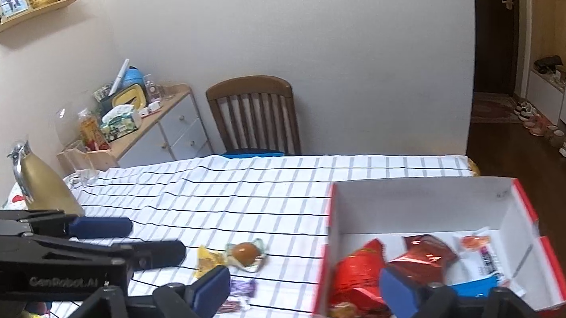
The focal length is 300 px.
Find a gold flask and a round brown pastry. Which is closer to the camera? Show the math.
Gold flask: pixel (56, 198), depth ≈ 54.6 cm
Round brown pastry: pixel (244, 252), depth ≈ 43.8 cm
Depths: 43.8 < 54.6
Answer: round brown pastry
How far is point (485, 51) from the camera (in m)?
2.10
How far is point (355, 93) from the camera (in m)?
1.18
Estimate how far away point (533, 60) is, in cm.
188.7
